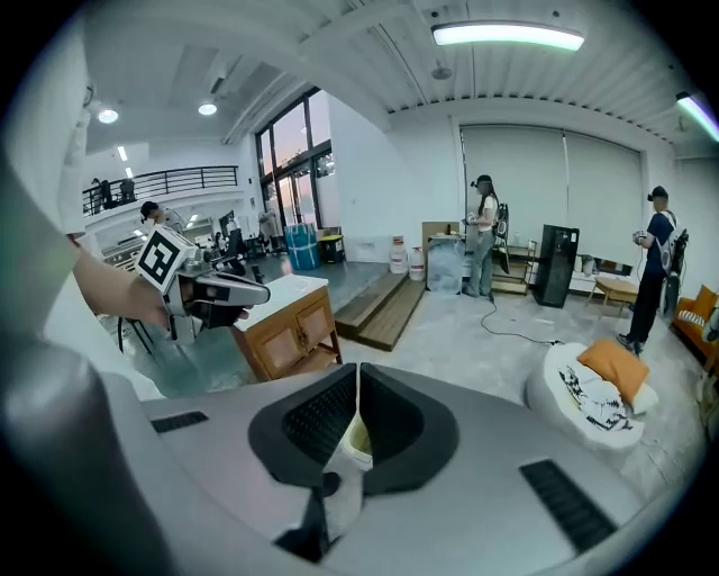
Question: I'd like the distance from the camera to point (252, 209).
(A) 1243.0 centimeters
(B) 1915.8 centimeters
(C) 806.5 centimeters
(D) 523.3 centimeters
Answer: D

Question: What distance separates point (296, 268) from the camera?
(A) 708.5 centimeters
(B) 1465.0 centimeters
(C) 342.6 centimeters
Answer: C

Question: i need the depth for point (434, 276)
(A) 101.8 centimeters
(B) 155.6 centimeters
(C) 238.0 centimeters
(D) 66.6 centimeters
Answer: C

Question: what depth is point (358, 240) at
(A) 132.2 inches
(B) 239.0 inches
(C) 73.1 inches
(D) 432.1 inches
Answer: A

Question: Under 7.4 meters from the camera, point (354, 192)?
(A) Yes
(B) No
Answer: A

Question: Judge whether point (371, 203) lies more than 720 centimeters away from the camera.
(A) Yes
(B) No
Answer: B

